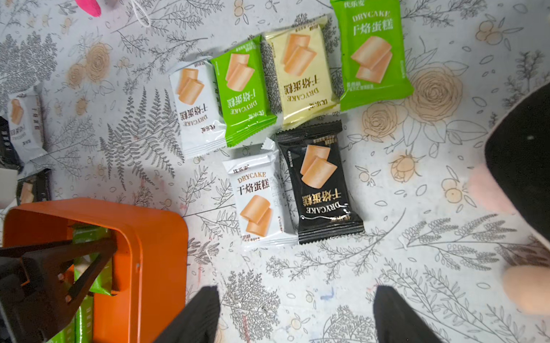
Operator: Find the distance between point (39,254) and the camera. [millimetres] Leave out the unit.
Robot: 224
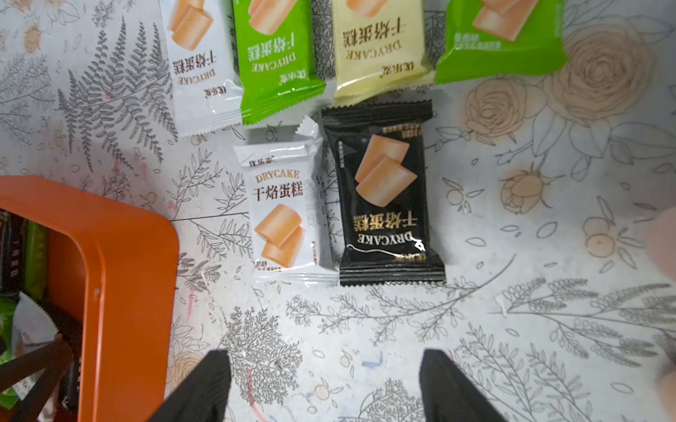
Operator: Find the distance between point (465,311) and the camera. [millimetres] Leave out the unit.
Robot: 160
